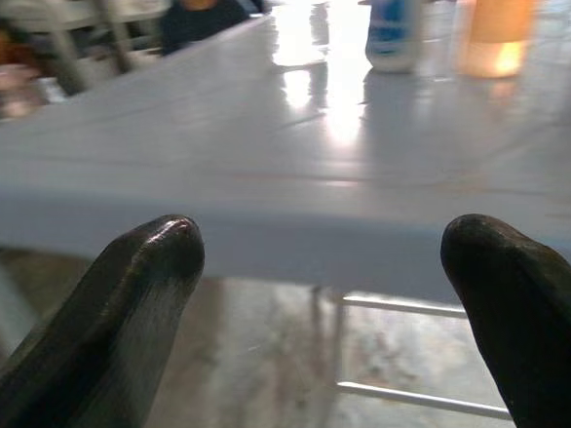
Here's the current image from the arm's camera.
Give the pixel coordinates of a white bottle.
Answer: 397,25
